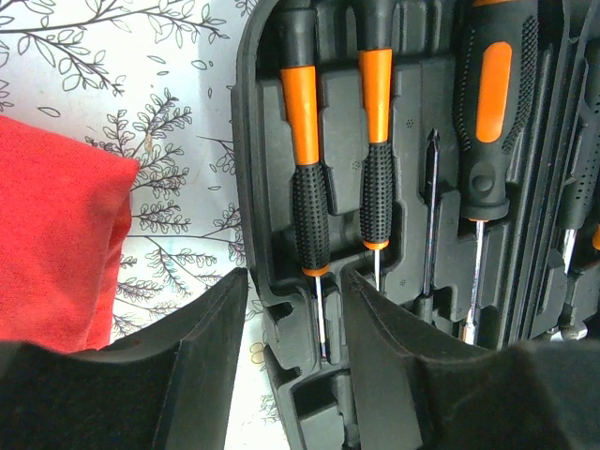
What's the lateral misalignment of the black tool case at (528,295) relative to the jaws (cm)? The left/right gap between the gripper fingers and the black tool case at (528,295) measures 13.4 cm to the right.
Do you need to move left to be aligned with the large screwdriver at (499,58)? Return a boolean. False
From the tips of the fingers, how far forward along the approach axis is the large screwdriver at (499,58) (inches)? The axial distance from the jaws to the large screwdriver at (499,58) is 2.3 in.
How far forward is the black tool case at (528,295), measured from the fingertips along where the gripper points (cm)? The along-axis distance from the fingertips to the black tool case at (528,295) works out to 2.2 cm.
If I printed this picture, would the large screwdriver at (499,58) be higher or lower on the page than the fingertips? In the picture, the large screwdriver at (499,58) appears higher than the fingertips.
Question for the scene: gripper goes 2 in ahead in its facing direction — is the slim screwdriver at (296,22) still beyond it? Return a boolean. False
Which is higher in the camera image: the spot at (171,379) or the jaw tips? In the camera image, the jaw tips appear higher than the spot at (171,379).
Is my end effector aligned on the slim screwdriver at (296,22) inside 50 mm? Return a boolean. False
